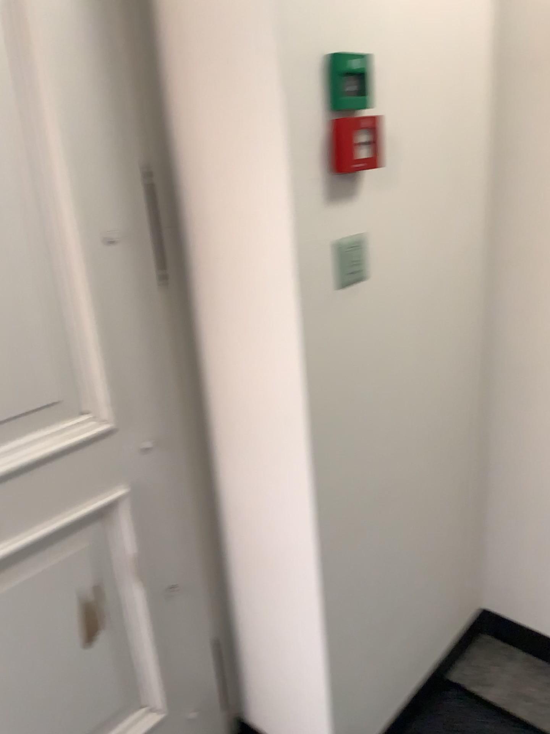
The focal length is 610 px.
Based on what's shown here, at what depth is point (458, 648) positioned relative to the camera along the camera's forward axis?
1776 millimetres

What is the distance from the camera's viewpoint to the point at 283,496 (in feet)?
4.21

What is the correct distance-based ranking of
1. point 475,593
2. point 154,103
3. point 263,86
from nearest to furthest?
point 263,86
point 154,103
point 475,593

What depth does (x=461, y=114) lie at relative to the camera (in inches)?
50.4

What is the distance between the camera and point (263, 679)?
1.56 metres

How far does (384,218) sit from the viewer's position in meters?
1.14

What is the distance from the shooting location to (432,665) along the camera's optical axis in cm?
164

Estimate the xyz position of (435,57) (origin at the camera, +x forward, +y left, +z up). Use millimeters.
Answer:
(1175, -311, 580)

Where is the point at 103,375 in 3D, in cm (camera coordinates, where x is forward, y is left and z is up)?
(110, 31, -3)

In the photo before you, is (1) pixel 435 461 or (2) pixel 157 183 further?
(1) pixel 435 461

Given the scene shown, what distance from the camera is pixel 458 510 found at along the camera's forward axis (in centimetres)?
159

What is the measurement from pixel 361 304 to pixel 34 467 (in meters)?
0.65

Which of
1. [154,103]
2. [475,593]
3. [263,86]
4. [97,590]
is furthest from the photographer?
[475,593]

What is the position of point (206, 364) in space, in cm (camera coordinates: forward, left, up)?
(124, 14, -1)

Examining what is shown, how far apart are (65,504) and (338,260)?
2.13 ft

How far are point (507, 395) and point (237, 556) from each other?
2.73 feet

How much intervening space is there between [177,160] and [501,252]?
841mm

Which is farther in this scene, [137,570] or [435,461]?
[435,461]

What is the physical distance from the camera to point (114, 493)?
3.76ft

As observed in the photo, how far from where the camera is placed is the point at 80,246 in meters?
1.04

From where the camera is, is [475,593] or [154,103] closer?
[154,103]

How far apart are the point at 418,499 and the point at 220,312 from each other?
2.11 feet

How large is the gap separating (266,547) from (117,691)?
419 mm
